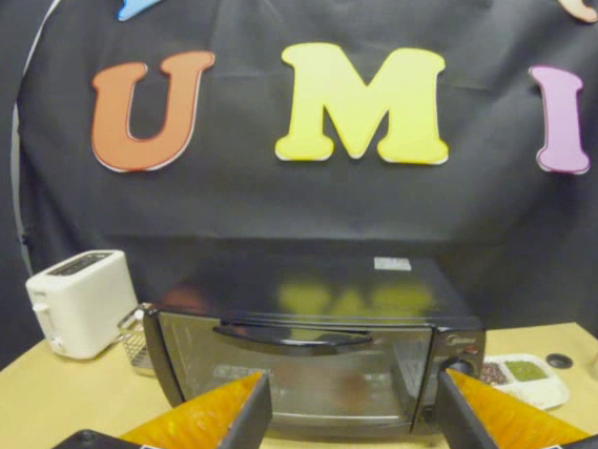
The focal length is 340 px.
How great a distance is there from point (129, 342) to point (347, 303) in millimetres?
379

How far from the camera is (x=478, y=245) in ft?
2.092

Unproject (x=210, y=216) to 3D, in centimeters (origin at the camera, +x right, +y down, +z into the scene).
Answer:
(-18.7, -2.2, 69.8)

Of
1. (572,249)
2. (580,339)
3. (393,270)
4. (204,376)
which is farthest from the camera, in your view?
(572,249)

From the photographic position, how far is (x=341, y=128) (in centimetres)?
65.6

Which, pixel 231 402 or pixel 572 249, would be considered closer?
pixel 231 402

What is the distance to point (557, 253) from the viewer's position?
23.92 inches

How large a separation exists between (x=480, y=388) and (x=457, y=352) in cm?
17.2

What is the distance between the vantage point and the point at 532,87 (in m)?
0.565

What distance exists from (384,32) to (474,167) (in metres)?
0.405

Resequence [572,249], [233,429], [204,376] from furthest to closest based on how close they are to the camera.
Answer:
[572,249]
[204,376]
[233,429]

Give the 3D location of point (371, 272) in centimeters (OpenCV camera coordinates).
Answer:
(8.8, 6.8, 40.5)

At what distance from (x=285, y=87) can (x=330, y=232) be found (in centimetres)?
36.3

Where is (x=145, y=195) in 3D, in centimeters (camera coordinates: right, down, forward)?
(-34.7, -8.0, 70.3)

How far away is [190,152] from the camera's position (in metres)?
0.687

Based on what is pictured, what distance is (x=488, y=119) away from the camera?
60.3 centimetres

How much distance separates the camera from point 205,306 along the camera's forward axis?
31.8cm

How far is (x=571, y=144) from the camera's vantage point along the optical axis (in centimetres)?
55.6

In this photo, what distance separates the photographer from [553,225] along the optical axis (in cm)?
60.1

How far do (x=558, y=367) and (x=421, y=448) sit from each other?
309 millimetres

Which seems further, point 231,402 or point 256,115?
point 256,115

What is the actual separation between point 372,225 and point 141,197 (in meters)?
0.512

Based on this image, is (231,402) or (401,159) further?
(401,159)
